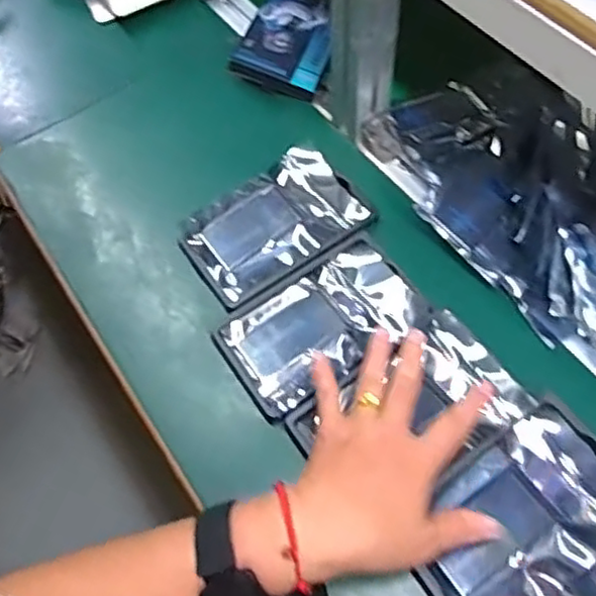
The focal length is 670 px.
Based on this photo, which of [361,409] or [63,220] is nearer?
[361,409]

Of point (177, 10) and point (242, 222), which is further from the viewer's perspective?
point (177, 10)

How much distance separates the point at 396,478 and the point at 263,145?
0.35 m

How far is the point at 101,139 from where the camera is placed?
0.66 metres

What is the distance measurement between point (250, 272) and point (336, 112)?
0.19m

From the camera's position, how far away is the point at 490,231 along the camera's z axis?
56.8 centimetres

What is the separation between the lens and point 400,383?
0.47 metres

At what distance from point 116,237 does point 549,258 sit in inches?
14.66

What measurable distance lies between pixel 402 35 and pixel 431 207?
0.21 m

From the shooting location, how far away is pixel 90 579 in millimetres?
397

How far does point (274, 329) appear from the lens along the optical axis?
55.4 cm

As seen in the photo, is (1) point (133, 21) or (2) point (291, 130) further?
(1) point (133, 21)

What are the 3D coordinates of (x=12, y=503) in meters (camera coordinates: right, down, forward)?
(-0.546, 0.382, 1.303)

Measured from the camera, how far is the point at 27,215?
0.62 meters

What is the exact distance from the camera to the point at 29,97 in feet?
2.26

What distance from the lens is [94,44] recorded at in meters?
0.73

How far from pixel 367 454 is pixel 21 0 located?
0.70 metres

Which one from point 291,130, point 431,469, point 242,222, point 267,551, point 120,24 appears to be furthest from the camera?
point 120,24

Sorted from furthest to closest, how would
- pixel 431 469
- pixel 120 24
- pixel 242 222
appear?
pixel 120 24 → pixel 242 222 → pixel 431 469

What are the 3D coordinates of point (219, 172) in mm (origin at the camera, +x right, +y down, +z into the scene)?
(-76, -123, 624)

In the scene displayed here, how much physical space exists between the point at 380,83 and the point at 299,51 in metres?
0.13

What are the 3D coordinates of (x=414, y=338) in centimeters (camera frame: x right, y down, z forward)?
(8.4, 2.7, 49.5)

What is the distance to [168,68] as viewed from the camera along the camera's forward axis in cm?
71.1
